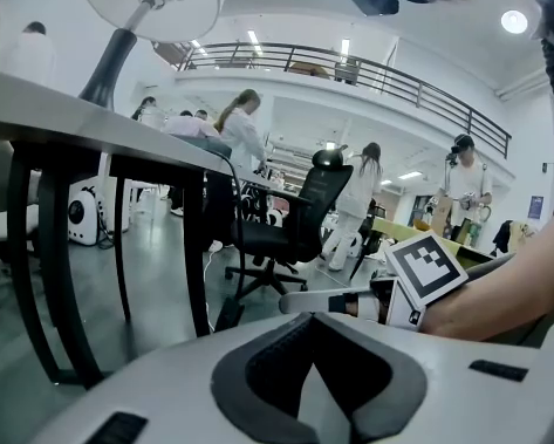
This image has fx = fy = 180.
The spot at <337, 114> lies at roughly 284.1 cm from the camera.
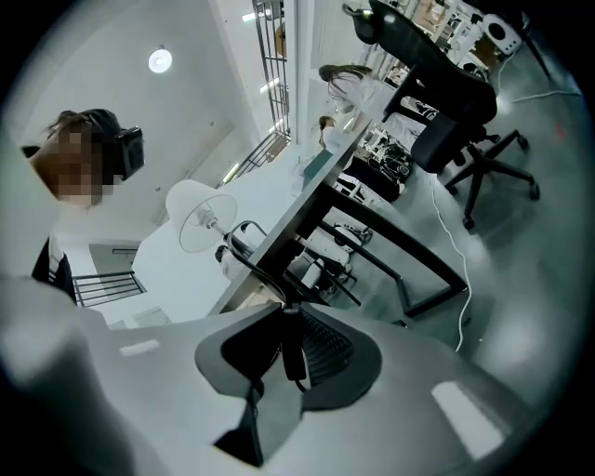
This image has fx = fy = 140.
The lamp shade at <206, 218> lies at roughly 38.5 cm from the camera.
